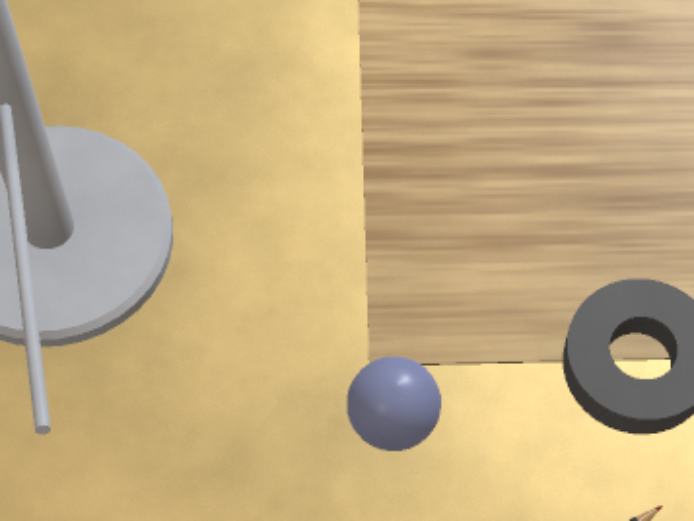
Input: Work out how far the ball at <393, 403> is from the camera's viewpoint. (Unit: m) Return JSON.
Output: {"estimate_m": 0.762}
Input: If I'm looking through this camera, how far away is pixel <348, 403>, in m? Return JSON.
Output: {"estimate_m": 0.777}
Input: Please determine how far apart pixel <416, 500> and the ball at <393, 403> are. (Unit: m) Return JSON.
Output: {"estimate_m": 0.053}
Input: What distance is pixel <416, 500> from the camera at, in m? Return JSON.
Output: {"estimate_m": 0.785}
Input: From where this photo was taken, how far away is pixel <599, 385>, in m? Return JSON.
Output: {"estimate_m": 0.788}
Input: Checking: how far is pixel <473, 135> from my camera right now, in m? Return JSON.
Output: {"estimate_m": 0.870}
